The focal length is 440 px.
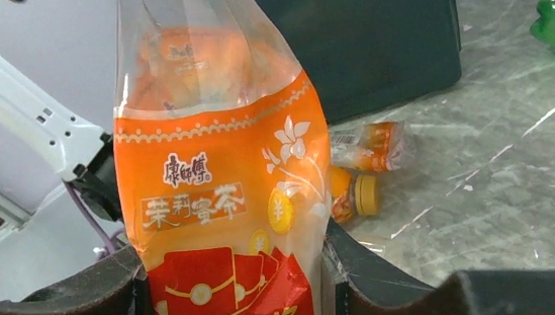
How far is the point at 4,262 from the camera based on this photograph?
2.395ft

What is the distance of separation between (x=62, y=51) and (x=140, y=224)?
0.730 meters

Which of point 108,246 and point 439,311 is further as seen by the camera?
point 108,246

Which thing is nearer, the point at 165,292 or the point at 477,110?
the point at 165,292

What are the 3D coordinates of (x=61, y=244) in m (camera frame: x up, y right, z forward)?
(-0.138, -0.343, 0.686)

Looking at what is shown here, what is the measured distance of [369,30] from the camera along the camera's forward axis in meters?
0.455

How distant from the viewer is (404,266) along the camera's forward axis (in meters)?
0.397

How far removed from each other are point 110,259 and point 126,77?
0.129 feet

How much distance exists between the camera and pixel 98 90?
77.4 cm

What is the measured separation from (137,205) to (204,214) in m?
0.014

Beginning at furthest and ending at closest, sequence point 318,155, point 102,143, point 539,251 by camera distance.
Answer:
point 102,143
point 539,251
point 318,155

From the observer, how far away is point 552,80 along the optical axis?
45.6cm

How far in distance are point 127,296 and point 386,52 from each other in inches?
17.69

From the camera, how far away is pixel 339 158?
45.3 centimetres

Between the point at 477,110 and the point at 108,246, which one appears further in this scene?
the point at 108,246

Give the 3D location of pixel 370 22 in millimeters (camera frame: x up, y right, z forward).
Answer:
(137, 95, 448)

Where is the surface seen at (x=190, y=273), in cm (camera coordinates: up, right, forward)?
(-2.4, -1.8, 9.0)

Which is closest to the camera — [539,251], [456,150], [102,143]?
[539,251]

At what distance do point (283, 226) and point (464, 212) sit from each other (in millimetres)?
354

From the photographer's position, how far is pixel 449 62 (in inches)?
19.01

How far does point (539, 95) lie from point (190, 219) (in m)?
0.466

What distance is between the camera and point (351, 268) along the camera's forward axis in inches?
3.47

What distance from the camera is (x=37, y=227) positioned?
758mm
